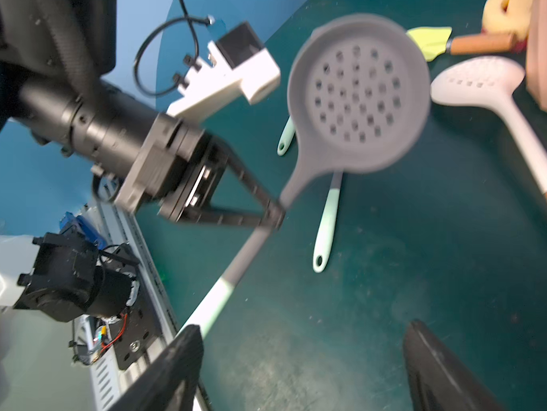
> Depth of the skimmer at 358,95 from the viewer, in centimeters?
Somewhere near 21.4 cm.
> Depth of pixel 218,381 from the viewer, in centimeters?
Somewhere near 34.5 cm.
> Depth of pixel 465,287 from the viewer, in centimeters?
Somewhere near 26.4 cm.
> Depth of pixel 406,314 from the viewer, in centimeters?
Somewhere near 27.9 cm.
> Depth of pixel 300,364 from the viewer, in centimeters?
Somewhere near 30.9 cm.
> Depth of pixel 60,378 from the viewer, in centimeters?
Somewhere near 46.0 cm.
